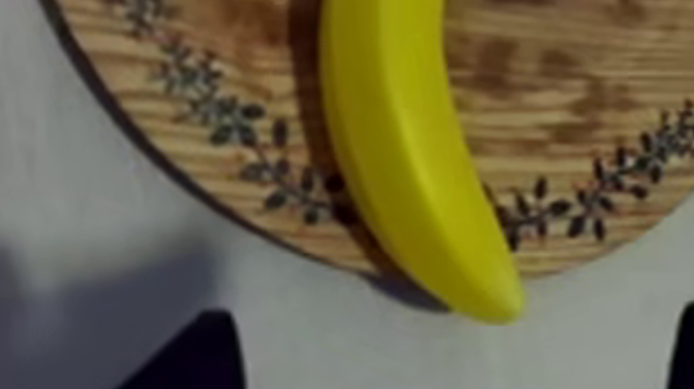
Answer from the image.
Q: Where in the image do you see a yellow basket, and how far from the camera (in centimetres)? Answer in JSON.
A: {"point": null, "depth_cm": null}
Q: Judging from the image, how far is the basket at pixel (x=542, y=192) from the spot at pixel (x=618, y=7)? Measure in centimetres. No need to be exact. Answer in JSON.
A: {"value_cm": null}
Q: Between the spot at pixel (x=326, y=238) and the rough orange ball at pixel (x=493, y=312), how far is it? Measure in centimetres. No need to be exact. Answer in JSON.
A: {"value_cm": null}
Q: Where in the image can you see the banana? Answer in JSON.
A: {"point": [396, 87]}
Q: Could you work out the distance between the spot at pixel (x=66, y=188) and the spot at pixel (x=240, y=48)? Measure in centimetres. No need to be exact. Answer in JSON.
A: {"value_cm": 7}
